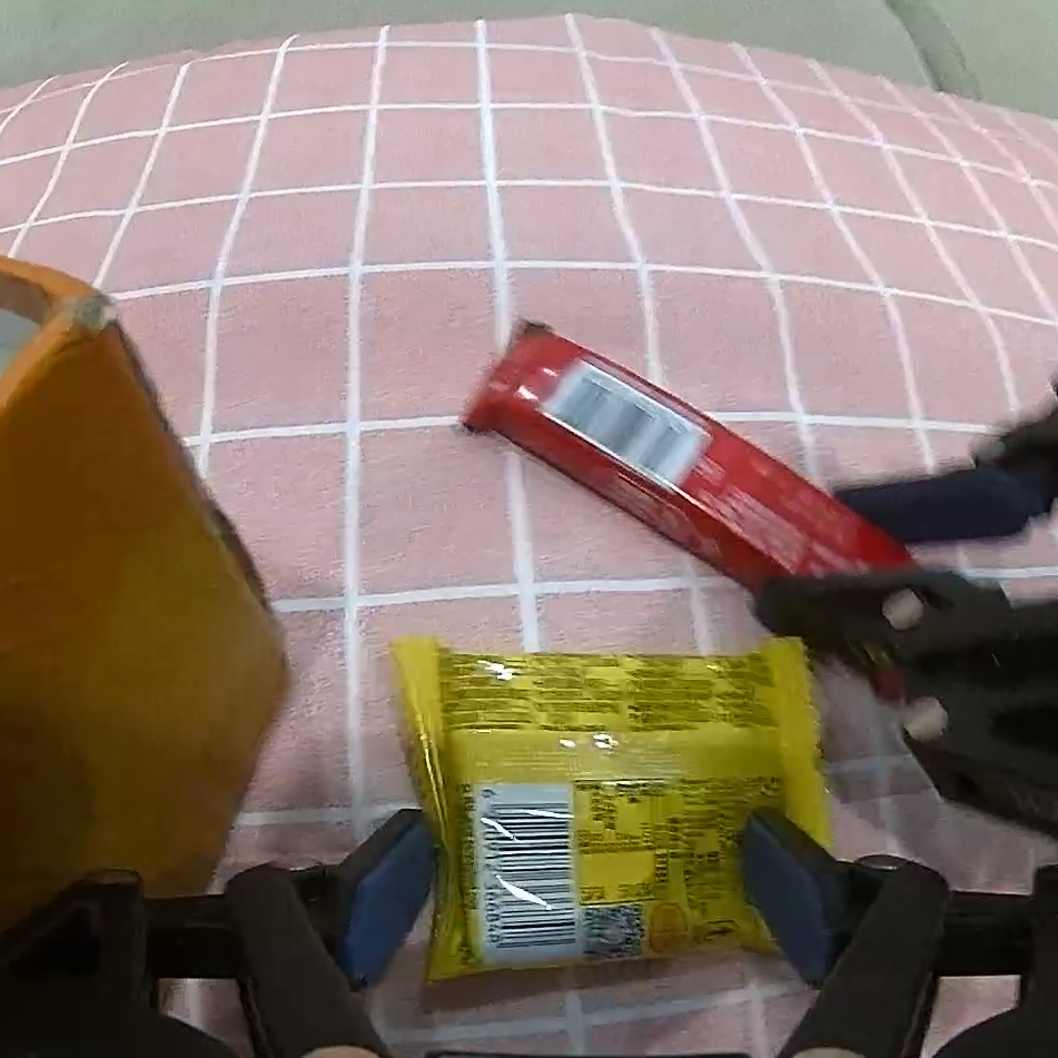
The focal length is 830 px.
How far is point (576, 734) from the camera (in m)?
0.14
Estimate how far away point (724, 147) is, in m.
0.23
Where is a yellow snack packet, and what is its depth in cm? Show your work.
Pixel: (585, 792)
Edge pixels: (425, 808), (820, 773)
Size in pixels = √((820 − 425)² + (808 − 773)²) = 397 px
True size ≈ 7.1 cm
Depth = focal length × true size ÷ size in pixels = 830 × 7.1 ÷ 397 = 14.8 cm
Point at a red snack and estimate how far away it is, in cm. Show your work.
Pixel: (629, 441)
Edge pixels: (661, 533), (722, 426)
Size in pixels = √((722 − 661)² + (533 − 426)²) = 123 px
True size ≈ 2.7 cm
Depth = focal length × true size ÷ size in pixels = 830 × 2.7 ÷ 123 = 18.2 cm
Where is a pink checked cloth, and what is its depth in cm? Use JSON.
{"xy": [319, 230], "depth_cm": 19.0}
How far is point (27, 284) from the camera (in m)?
0.06
